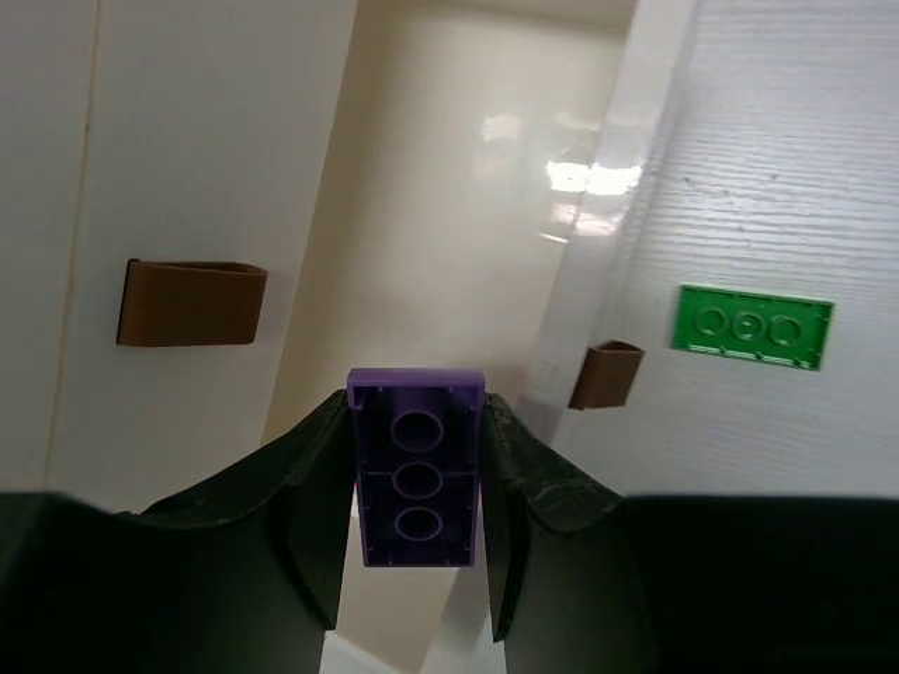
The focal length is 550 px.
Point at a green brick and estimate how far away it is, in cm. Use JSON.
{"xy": [763, 329], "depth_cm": 25.9}
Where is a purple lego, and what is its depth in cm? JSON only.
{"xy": [416, 417], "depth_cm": 13.5}
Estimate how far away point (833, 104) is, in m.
0.24
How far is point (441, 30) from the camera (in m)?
0.22
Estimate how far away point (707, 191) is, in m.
0.27
